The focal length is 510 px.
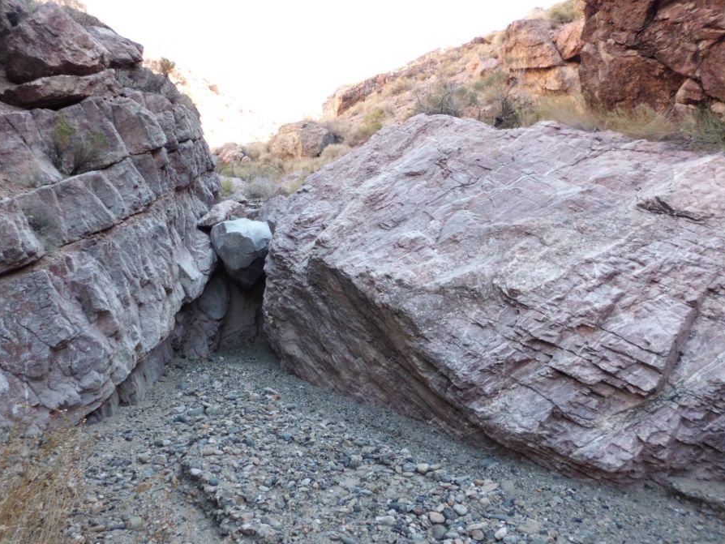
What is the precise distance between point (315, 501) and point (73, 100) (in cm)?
533

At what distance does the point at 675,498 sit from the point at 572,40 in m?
10.0

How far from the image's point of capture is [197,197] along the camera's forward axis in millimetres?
8306

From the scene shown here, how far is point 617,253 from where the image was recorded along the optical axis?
4701mm

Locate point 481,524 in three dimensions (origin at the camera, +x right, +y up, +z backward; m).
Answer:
(0.87, -1.86, -3.81)

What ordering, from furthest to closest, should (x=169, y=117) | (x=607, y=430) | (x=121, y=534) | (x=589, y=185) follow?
(x=169, y=117) → (x=589, y=185) → (x=607, y=430) → (x=121, y=534)

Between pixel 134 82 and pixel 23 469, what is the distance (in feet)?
19.0

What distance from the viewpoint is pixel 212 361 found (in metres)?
7.21

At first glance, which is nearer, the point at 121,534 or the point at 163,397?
the point at 121,534

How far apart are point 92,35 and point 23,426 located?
17.7ft

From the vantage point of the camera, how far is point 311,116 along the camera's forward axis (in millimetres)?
21951

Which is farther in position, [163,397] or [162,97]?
[162,97]

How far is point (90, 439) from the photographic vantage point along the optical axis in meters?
4.47

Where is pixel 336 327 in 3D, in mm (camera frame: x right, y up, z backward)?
(-315, -676, -6166)

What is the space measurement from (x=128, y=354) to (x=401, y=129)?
472 cm

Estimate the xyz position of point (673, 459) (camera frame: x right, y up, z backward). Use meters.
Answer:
(2.45, -1.47, -4.12)

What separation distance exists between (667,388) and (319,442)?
121 inches

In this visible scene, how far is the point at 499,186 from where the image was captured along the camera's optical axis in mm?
5752

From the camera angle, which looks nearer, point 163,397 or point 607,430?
point 607,430

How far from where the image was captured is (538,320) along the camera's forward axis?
4606 millimetres

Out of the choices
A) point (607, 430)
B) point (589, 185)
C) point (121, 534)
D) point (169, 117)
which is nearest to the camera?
point (121, 534)

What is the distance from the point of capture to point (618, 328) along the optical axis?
14.4 ft

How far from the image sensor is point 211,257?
7617mm
